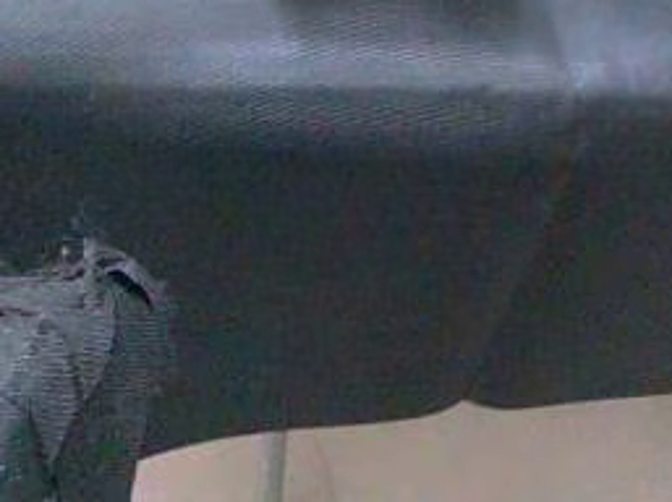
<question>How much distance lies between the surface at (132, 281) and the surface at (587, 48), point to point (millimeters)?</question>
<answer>about 155 millimeters</answer>
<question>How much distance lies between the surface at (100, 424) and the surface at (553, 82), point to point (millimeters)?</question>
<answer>about 156 millimeters</answer>
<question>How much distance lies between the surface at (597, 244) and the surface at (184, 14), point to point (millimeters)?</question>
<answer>about 106 millimeters</answer>
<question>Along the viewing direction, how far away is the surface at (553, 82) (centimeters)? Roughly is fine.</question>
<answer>about 22 centimeters</answer>
